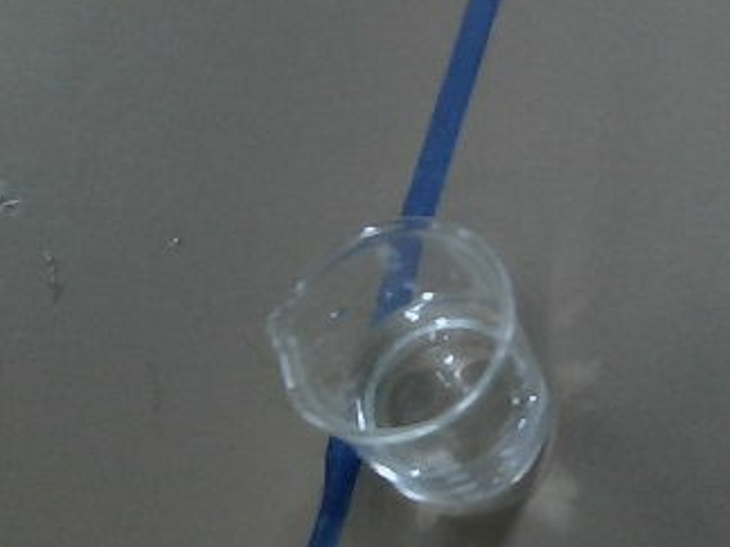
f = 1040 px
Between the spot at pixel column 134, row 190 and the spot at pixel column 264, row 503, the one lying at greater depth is the spot at pixel column 134, row 190.
